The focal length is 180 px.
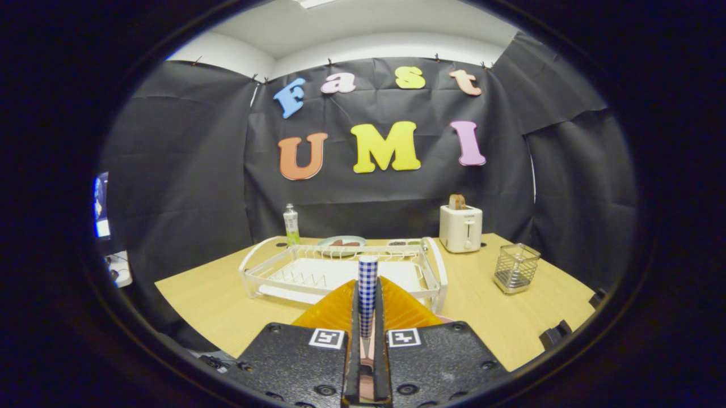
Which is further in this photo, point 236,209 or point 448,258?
point 236,209

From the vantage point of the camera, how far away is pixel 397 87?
2.692ft

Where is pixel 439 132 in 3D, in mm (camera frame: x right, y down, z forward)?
(372, -453, 819)

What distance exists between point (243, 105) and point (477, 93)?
1.510 metres

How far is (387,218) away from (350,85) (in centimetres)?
92.5

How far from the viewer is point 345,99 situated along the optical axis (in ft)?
2.831

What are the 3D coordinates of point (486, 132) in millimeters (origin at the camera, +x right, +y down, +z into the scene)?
(657, -487, 763)

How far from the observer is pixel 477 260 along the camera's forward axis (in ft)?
1.521

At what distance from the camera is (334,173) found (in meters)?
0.905

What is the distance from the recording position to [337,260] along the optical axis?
0.538 meters

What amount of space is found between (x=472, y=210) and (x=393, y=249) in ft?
0.990

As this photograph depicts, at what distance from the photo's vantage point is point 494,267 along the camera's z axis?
394 millimetres

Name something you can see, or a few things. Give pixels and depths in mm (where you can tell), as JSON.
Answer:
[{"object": "spoon", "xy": [367, 269], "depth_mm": 113}, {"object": "square wire basket", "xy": [515, 267]}, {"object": "white wire dish rack", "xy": [256, 277]}, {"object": "small bottle", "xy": [292, 224], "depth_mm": 667}, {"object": "white toaster", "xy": [460, 227], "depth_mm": 533}, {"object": "pale round plate", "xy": [341, 241], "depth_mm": 751}]

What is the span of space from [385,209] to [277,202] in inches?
23.71

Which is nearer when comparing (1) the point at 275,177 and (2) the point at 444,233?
(2) the point at 444,233

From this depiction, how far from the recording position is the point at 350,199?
903mm

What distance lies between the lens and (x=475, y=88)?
0.735 meters

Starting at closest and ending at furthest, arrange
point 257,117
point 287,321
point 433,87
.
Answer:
1. point 287,321
2. point 433,87
3. point 257,117
